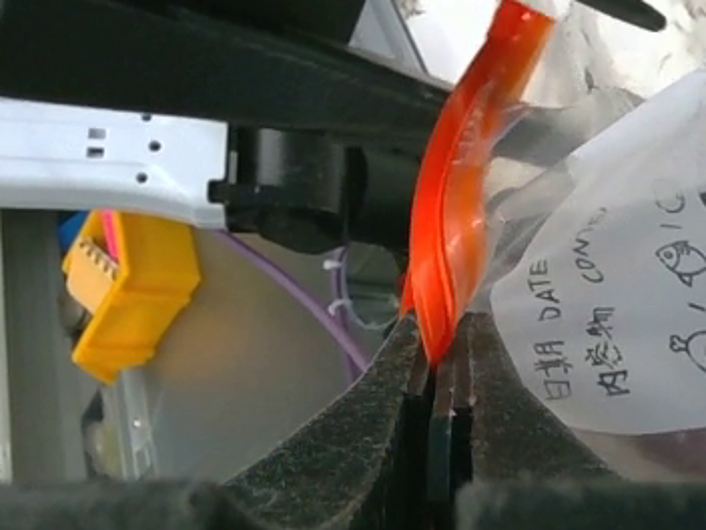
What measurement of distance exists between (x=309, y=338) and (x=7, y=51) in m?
0.55

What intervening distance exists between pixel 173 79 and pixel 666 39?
1.099ft

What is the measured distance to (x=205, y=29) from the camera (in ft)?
0.54

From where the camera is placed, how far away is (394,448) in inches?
3.44

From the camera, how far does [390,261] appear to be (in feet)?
2.01

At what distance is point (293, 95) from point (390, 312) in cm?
43.9

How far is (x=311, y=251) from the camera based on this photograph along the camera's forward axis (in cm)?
52.9

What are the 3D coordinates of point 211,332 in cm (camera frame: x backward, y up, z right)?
(-83.8, -6.1, -12.7)

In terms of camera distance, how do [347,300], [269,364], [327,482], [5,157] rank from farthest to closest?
[269,364] → [347,300] → [5,157] → [327,482]

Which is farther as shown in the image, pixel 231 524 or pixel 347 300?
pixel 347 300

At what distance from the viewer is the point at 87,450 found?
2706 mm

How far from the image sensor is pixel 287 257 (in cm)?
72.5

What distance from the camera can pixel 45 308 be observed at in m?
2.97

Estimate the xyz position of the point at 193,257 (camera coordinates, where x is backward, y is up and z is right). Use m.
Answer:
(-0.867, 0.008, -0.149)

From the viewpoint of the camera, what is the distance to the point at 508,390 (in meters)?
0.10

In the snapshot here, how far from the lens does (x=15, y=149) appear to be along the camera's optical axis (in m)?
0.47

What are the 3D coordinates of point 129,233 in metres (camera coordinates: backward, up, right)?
(-0.840, 0.030, -0.202)

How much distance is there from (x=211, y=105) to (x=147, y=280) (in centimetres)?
68.9

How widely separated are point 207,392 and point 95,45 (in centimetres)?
69.5

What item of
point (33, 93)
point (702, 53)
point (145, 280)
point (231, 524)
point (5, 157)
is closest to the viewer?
point (231, 524)

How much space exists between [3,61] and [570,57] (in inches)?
15.35

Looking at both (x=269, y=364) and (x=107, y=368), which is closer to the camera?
(x=269, y=364)

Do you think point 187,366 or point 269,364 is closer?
point 269,364
